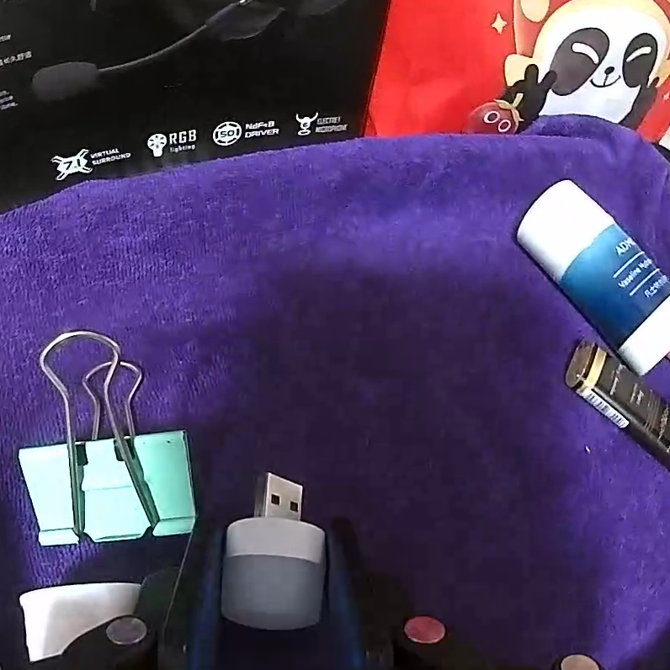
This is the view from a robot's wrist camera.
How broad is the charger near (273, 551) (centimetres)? Probably around 2.1 centimetres.
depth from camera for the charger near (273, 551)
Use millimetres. Maybe 105 millimetres.
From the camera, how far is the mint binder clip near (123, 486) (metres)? The depth is 0.117 metres.
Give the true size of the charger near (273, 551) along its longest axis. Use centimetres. Approximately 3.5 centimetres.
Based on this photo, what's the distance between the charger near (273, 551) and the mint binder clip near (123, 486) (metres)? My estimate is 0.039 metres.
